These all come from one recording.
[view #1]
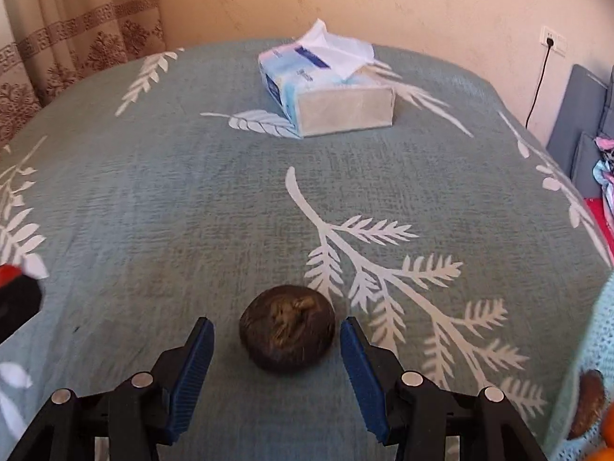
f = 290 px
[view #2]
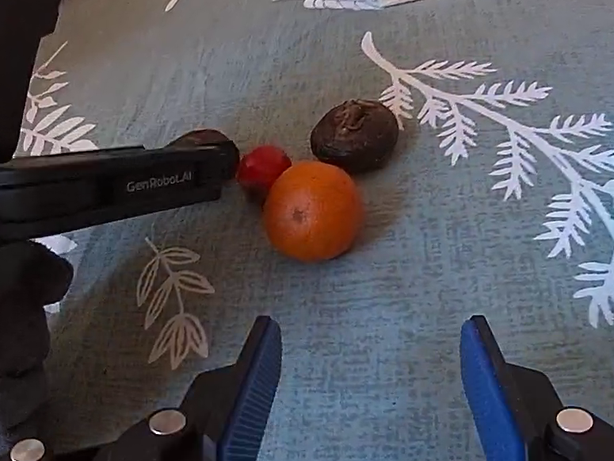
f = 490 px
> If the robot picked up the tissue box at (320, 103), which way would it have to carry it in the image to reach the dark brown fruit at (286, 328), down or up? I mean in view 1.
Down.
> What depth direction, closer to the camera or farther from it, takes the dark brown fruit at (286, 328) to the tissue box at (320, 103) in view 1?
Farther.
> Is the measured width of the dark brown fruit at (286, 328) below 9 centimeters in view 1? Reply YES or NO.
YES.
